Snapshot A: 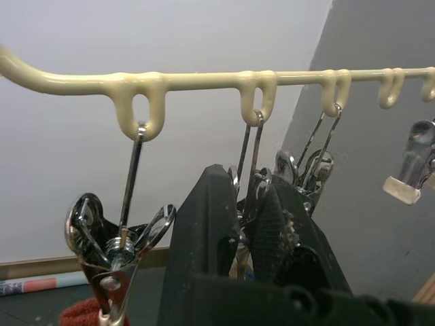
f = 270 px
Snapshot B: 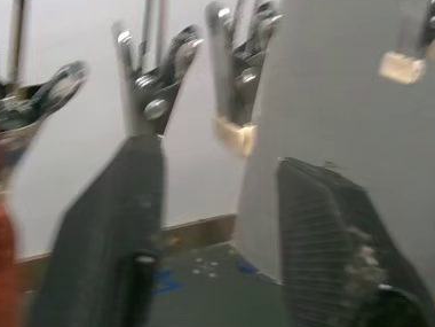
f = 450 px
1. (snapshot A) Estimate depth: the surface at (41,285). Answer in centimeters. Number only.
84.9
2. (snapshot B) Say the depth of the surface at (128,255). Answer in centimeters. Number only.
6.6
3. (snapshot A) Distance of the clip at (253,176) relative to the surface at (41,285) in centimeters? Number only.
102.7
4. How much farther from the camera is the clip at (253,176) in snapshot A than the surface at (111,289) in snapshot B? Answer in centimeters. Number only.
3.5
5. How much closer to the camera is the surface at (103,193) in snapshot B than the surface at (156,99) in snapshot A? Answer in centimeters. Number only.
2.0
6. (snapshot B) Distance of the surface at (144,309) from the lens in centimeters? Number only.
6.4
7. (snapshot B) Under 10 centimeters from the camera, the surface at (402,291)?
Yes
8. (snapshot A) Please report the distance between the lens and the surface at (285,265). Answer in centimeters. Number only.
6.6
